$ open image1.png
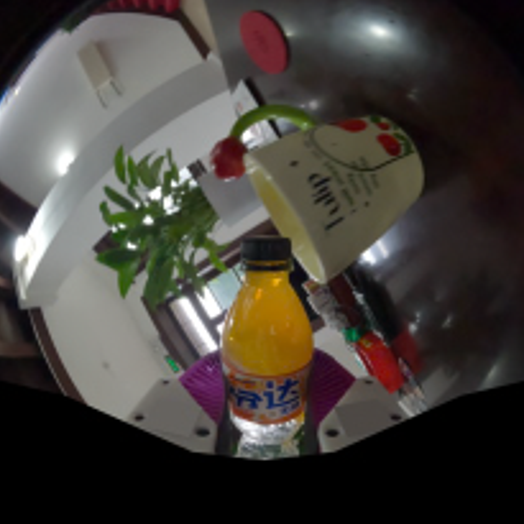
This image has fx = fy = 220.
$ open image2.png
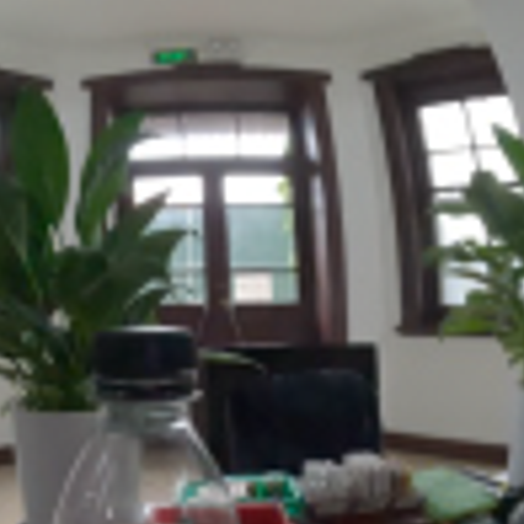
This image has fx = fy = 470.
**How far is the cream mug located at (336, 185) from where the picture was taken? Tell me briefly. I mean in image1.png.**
The cream mug located at (336, 185) sits about 10.4 cm away.

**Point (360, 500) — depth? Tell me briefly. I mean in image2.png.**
47.9 cm, roughly.

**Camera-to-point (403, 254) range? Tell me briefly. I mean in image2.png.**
About 354.3 cm.

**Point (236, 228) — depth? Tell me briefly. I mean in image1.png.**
Close to 353.0 cm.

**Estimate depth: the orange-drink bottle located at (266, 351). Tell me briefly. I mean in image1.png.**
Approximately 10.2 cm.

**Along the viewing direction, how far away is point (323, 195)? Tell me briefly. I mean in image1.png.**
Looks like 10.4 cm.

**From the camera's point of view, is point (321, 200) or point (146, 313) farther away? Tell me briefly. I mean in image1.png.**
That's point (146, 313).

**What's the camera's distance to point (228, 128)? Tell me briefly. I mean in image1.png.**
Roughly 117.8 cm.

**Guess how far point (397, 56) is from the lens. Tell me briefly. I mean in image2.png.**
Point (397, 56) sits about 359.4 cm away.

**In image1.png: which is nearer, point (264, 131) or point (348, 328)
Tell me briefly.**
It looks like point (264, 131) is nearer.

